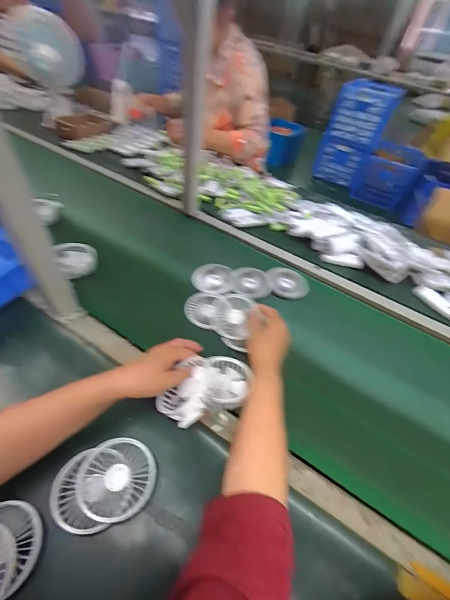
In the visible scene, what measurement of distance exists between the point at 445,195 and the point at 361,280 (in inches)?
35.45

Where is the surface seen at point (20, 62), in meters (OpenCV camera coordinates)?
(-0.923, -1.073, 1.263)

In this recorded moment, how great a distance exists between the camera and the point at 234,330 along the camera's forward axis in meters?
0.519

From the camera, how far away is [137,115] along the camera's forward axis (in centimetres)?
114.8

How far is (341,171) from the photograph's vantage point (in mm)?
2470

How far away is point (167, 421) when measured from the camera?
419 mm

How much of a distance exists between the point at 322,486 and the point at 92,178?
39.28 inches

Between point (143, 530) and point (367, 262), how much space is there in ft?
2.285

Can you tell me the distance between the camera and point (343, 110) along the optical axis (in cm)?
215.7

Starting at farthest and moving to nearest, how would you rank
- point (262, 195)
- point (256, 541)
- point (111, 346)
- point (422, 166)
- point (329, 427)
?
point (422, 166) → point (262, 195) → point (111, 346) → point (329, 427) → point (256, 541)

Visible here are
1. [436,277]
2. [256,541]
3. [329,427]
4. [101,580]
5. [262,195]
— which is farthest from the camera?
[262,195]

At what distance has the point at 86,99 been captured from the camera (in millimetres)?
1271

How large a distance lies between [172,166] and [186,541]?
3.005 ft

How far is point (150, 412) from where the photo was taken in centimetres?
42.4

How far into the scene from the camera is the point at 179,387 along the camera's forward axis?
40.1cm

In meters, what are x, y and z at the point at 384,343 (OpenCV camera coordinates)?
(0.331, 0.091, 0.579)

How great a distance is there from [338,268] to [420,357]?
0.260m

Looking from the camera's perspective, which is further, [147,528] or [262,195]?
[262,195]

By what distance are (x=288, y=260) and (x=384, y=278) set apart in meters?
0.238

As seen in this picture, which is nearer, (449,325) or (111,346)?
(111,346)

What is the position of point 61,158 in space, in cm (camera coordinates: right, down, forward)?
(-52.9, -46.0, 90.5)

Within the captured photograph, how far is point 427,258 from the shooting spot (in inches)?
28.83

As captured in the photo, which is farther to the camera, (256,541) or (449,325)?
(449,325)
